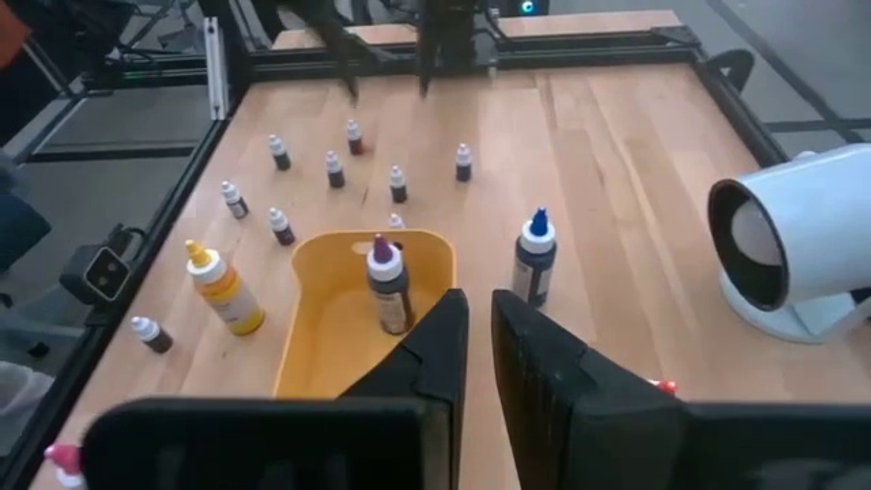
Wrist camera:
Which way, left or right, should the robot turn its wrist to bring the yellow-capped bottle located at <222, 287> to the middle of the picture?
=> Left.
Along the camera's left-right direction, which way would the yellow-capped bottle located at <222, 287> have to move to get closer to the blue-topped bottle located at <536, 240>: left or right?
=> Right.
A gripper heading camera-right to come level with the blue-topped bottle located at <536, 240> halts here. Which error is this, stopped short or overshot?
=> Stopped short.
